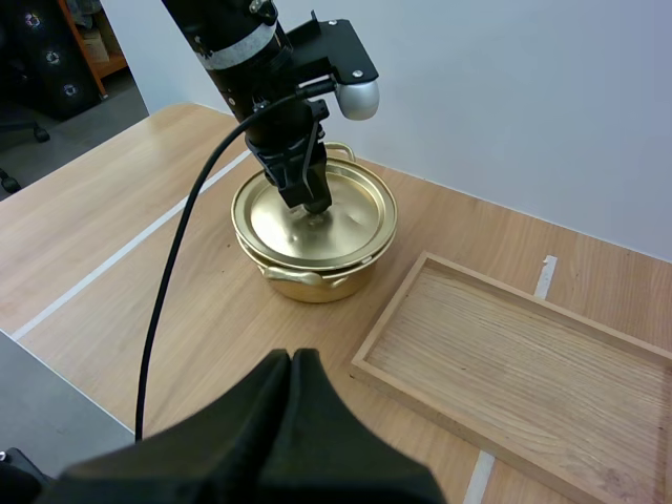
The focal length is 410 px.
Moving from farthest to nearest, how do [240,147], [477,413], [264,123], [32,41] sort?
[32,41]
[240,147]
[477,413]
[264,123]

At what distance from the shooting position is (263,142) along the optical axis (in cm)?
32.5

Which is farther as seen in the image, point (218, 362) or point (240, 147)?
point (240, 147)

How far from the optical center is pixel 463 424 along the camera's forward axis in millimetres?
329

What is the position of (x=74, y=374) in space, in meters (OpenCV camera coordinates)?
(-0.251, 0.113, 0.383)

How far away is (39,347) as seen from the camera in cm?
40.4

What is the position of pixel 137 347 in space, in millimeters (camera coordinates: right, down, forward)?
(-200, 91, 403)

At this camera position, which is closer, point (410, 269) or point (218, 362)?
point (218, 362)

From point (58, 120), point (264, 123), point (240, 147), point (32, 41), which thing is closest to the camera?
point (264, 123)

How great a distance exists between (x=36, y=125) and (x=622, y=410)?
2.475m

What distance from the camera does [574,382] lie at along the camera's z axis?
364 mm

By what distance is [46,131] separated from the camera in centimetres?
205.3

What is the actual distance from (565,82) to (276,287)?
35.6cm

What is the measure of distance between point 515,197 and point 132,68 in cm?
71.2

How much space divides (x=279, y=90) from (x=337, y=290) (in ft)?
0.645

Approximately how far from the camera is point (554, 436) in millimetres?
334

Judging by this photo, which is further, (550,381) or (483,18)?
(483,18)

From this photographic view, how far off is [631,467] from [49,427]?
4.246 feet

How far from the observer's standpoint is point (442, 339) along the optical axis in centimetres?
39.5

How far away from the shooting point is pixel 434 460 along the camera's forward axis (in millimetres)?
329

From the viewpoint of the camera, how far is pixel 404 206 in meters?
0.540

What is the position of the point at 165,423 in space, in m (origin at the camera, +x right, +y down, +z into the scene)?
(-0.150, 0.145, 0.350)

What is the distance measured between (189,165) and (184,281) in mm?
226
